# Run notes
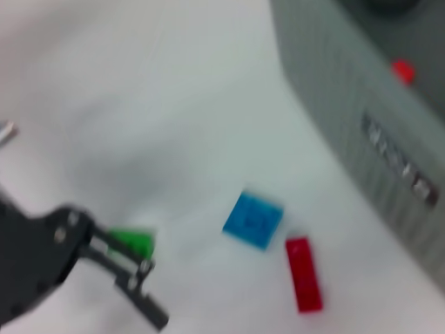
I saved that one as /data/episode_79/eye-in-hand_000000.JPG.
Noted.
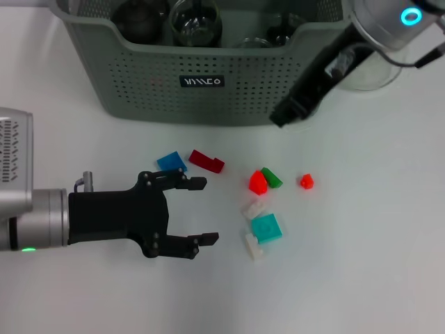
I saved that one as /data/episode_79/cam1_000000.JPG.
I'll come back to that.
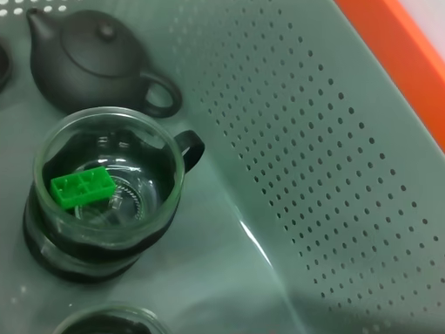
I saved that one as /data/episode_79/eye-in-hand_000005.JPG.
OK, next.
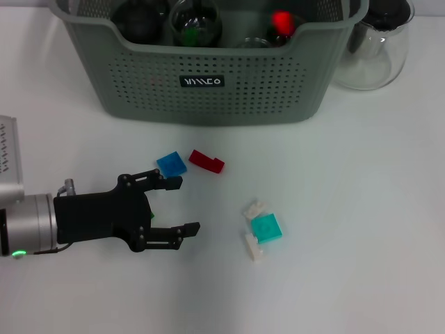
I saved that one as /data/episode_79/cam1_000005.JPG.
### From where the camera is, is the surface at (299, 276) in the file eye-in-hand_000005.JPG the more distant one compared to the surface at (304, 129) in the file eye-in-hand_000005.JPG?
Yes.

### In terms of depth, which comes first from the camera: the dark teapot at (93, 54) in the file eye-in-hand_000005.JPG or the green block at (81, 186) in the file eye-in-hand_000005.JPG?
The green block.

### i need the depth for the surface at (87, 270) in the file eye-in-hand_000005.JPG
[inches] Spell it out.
Twelve inches.

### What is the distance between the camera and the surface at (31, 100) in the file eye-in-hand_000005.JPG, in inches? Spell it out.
Fifteen inches.

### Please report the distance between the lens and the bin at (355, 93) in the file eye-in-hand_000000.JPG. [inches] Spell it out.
Ten inches.

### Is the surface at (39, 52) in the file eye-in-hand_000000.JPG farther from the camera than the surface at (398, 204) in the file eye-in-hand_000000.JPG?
Yes.

